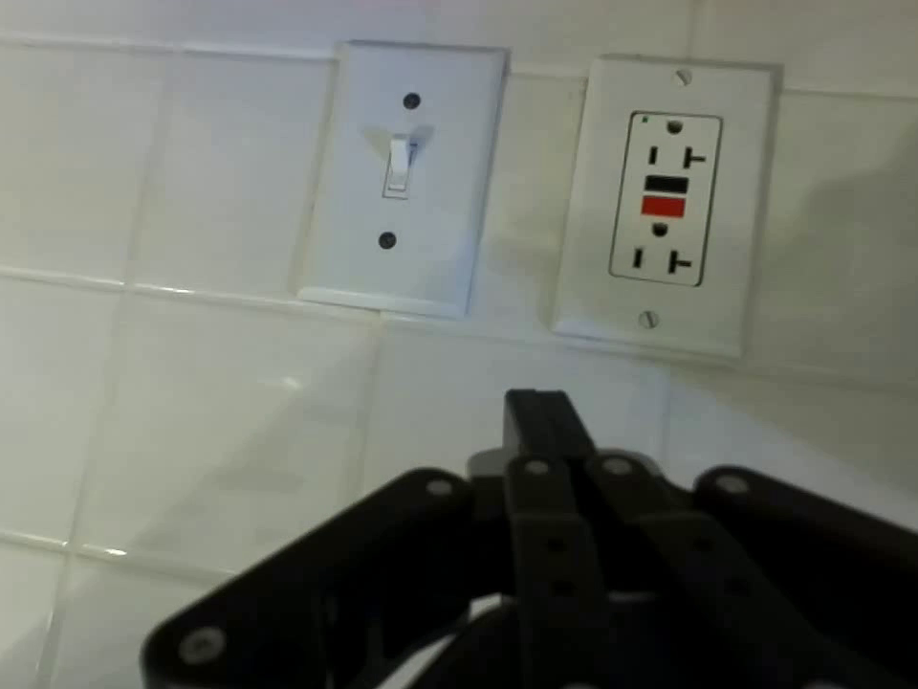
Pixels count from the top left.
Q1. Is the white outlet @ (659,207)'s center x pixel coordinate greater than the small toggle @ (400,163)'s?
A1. Yes.

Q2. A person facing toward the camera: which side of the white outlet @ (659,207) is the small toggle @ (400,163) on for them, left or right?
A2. Right.

